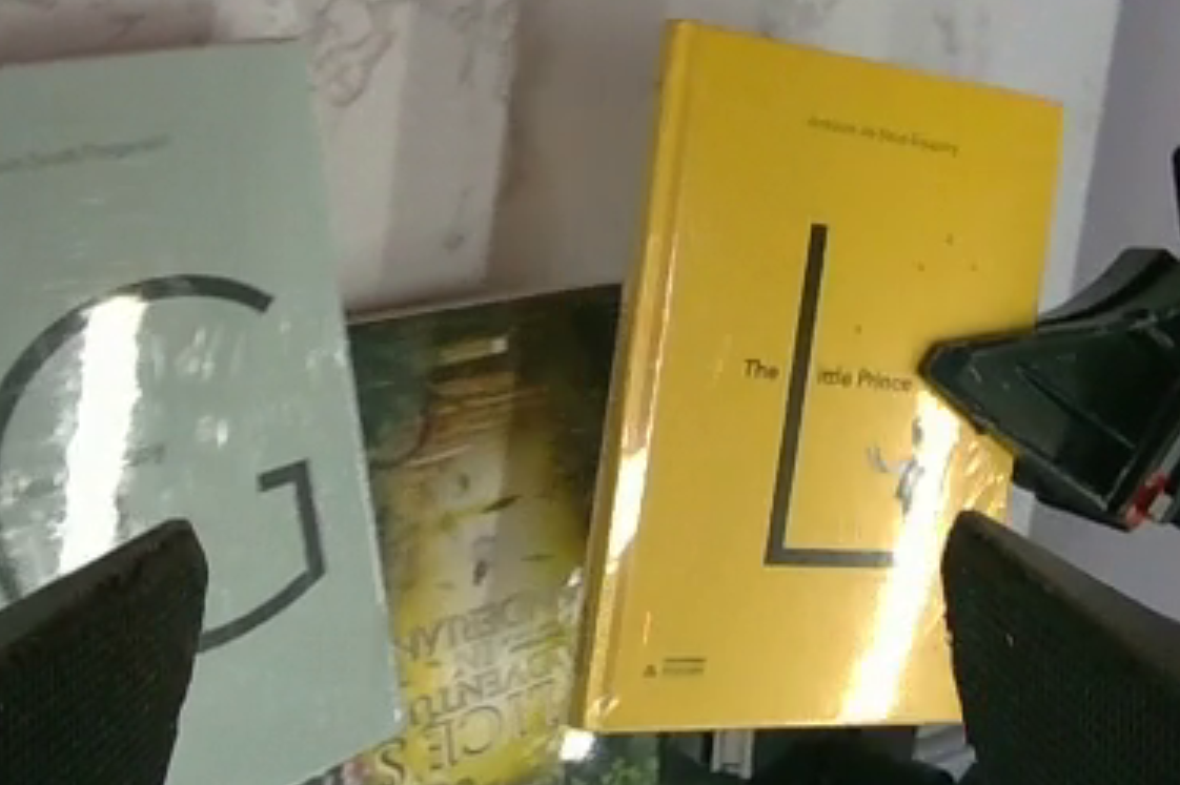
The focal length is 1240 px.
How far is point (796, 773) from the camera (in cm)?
64.7
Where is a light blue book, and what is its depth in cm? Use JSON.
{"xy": [14, 313], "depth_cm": 29.5}
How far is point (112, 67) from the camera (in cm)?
30.4
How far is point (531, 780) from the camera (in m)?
0.456
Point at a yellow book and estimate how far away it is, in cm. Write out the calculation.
Location: (850, 209)
Opposite edges: (765, 728), (868, 64)
Apparent span = sqrt((868 - 765)**2 + (728 - 64)**2) = 672 px
True span ~ 21.9 cm
Depth = focal length * true span / apparent span = 1240 * 21.9 / 672 = 40.4 cm
